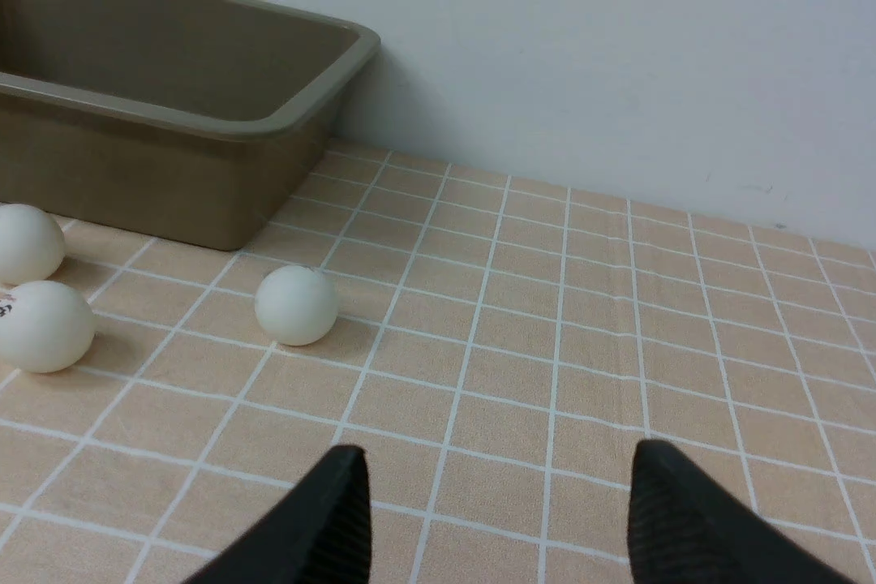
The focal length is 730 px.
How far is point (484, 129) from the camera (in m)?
0.572
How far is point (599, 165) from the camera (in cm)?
57.6
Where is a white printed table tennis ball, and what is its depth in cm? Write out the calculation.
Location: (42, 317)
Edges: (42, 281), (42, 372)
Apparent span = 372 - 281 = 91 px
Physical span: about 3.9 cm
Distance from the camera = focal length * physical span / apparent span = 730 * 3.9 / 91 = 31.3 cm
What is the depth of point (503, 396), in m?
0.369
